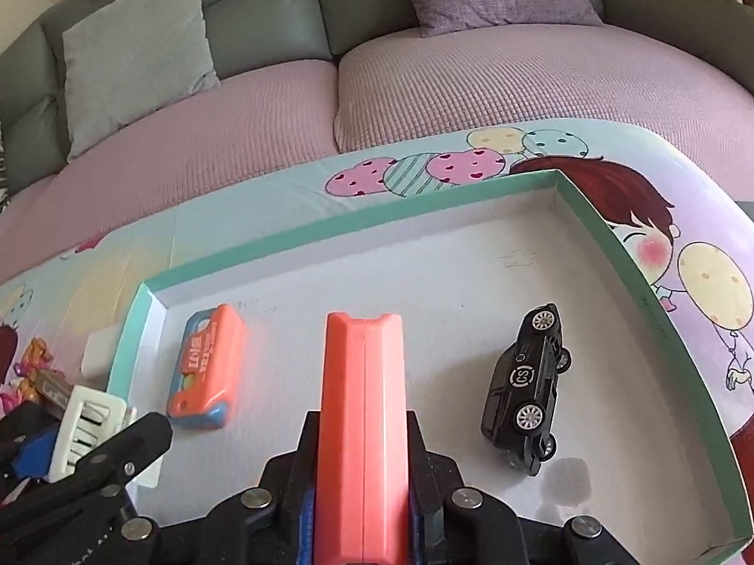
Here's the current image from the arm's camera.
Query: With respect to the orange plastic bar @ (364, 450), is the blue-and-orange toy @ (203, 389) on the right or the left as seen in the photo?
Result: left
Query: Does the orange plastic bar @ (364, 450) stay within the width that fits between gripper fingers opened to 40 millimeters?
Result: yes
Query: If the gripper picked up the blue-and-orange toy @ (203, 389), would it bring it closer to the camera or farther from the camera to place it at the orange plastic bar @ (364, 450)?
Result: closer
